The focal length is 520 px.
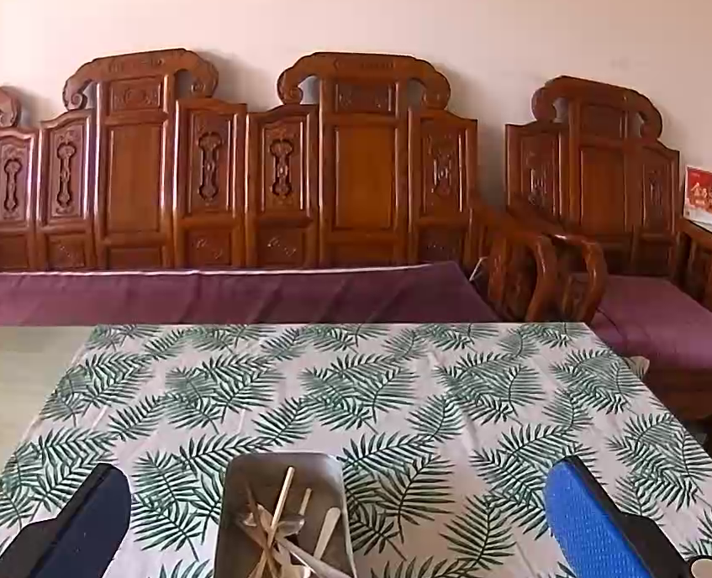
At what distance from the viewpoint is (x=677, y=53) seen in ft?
4.967

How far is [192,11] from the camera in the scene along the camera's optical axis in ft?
4.574

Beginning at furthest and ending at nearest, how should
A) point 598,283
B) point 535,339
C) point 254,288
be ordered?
point 254,288, point 598,283, point 535,339

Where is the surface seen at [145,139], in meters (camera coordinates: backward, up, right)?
(-1.462, 0.472, -0.645)

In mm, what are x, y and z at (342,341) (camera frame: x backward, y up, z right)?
(-889, -91, -23)

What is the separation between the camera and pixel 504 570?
448 mm

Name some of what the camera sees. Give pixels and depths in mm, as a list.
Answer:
- leaf-print tabletop [465, 421]: 688 mm

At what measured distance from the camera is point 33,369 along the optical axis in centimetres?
74.1

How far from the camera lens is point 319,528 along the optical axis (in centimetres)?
49.4

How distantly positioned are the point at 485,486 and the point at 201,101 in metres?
1.356

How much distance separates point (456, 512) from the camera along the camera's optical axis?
1.730 ft

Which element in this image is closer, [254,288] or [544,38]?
[254,288]

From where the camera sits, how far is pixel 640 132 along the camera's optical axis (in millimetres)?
1574

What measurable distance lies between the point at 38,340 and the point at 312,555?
0.688 m

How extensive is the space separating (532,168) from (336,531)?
4.572 feet

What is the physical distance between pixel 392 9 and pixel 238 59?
50.1 cm

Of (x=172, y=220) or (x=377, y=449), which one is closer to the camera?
(x=377, y=449)

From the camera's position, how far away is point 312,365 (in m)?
0.810
